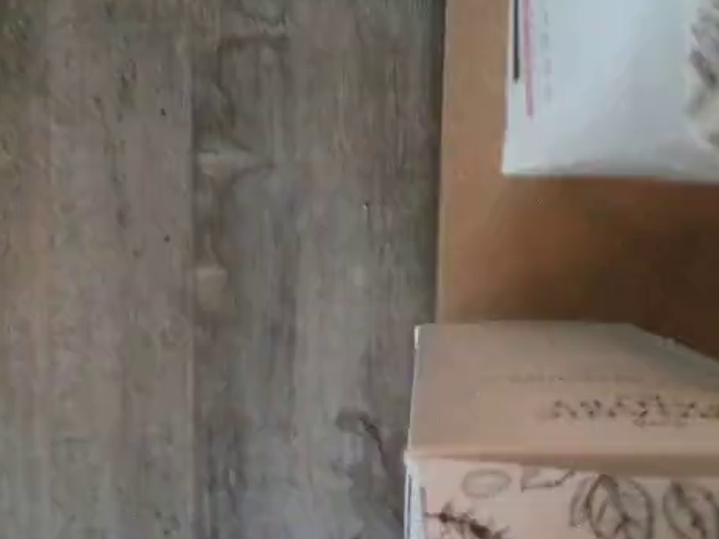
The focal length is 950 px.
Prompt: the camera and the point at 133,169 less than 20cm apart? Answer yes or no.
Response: no

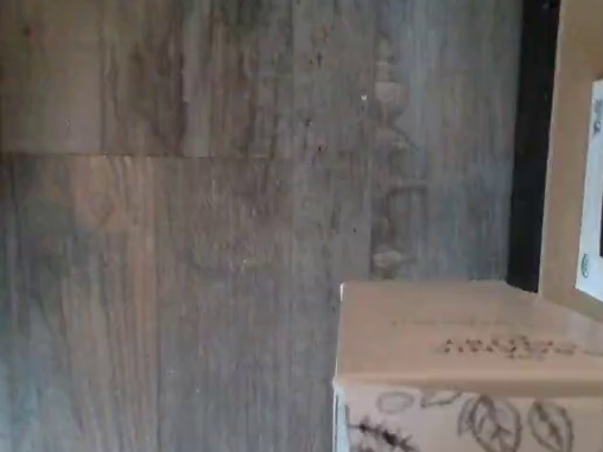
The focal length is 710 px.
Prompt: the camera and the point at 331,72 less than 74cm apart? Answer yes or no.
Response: yes

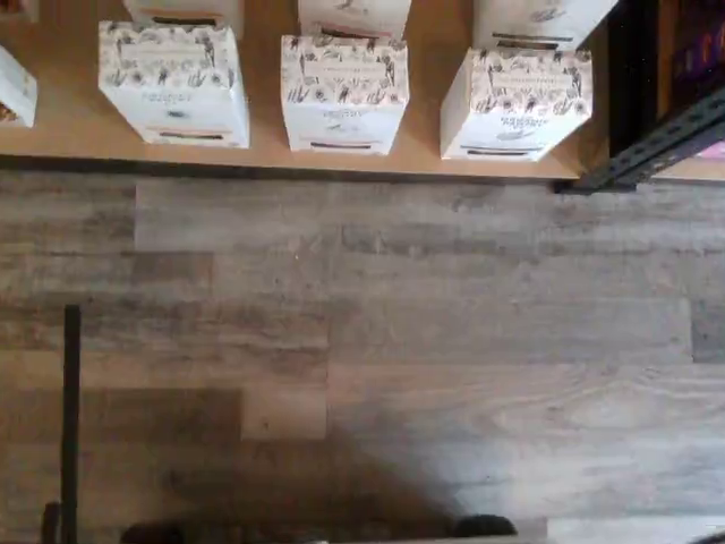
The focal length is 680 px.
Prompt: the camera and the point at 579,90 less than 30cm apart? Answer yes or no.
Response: no

